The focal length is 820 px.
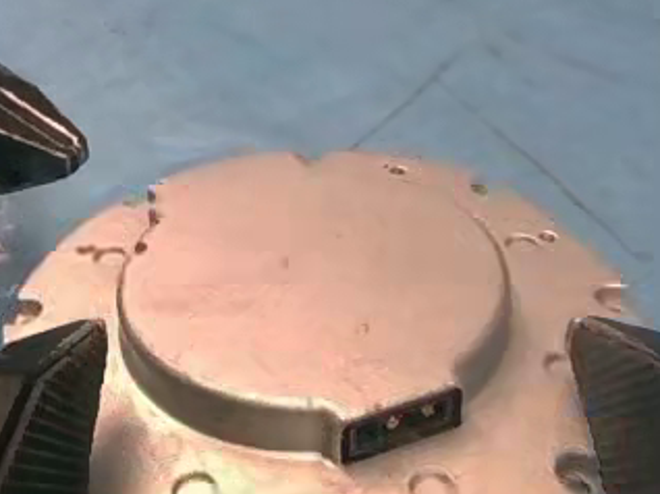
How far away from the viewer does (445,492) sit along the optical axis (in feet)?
0.308

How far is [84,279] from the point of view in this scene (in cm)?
12.6

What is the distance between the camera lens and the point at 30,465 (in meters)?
0.072

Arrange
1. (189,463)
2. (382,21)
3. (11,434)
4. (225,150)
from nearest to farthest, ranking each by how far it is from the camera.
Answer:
(11,434) → (189,463) → (225,150) → (382,21)

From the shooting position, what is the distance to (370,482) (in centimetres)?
9.5

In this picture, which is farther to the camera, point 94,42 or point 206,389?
point 94,42

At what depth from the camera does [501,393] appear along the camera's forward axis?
0.105 m

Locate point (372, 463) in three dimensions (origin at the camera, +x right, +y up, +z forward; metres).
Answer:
(0.005, -0.025, 0.097)

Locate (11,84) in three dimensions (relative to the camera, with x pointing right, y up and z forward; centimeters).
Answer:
(-6.4, 3.3, 16.0)

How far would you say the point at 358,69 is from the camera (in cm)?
26.3

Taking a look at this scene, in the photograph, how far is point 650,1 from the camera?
0.937ft

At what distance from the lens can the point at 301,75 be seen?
26.2cm

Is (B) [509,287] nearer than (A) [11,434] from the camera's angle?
No

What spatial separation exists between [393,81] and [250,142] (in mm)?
51

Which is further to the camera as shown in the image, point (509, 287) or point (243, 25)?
point (243, 25)

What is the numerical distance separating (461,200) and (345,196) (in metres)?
0.022

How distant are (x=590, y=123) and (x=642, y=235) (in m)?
0.047

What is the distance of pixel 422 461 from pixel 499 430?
0.034 feet

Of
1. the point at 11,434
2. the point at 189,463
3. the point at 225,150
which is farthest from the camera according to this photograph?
the point at 225,150

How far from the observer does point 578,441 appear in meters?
0.100

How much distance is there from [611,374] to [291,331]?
0.124 ft

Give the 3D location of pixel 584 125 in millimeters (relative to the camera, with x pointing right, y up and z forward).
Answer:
(69, 33, 232)

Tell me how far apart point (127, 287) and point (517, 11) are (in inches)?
8.37
